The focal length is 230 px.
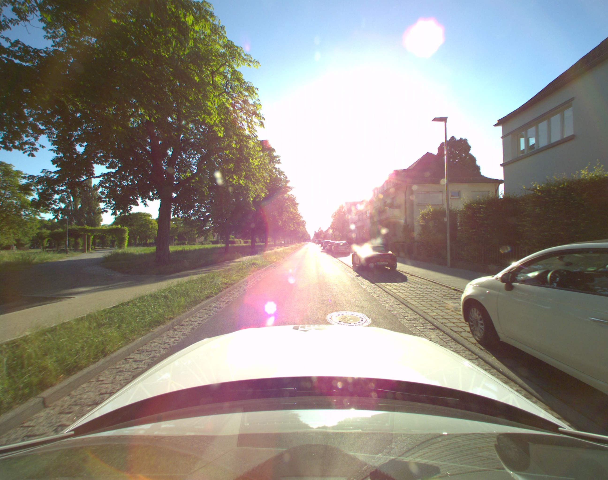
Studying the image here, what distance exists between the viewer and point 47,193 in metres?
11.4

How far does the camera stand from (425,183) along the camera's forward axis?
23781mm

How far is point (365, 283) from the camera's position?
8.19 m

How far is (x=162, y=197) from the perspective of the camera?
12.3m

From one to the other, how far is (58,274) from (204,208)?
9650 mm

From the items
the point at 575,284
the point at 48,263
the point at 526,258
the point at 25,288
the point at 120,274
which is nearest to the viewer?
the point at 575,284

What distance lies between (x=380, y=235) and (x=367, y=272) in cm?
1723

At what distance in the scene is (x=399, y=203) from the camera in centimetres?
2465

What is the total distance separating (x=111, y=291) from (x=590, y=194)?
13.6m

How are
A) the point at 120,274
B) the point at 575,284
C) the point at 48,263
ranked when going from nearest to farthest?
the point at 575,284 < the point at 120,274 < the point at 48,263

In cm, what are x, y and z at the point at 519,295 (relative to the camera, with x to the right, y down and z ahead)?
(245, 65, 264)

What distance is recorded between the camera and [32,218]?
25.5 metres

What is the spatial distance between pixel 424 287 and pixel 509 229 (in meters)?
4.59

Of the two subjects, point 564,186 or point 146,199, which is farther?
point 146,199

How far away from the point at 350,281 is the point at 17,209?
118ft

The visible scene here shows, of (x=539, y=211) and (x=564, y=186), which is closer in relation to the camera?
(x=564, y=186)

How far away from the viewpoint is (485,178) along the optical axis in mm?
23884

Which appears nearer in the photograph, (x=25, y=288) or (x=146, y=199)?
(x=25, y=288)

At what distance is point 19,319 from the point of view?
182 inches

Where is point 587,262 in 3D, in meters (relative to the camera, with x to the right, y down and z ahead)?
(2.56, 0.21, 2.09)

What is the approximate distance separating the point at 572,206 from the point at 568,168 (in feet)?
13.1

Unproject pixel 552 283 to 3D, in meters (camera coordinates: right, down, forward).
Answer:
(2.60, 0.47, 2.43)

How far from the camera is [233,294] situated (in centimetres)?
712
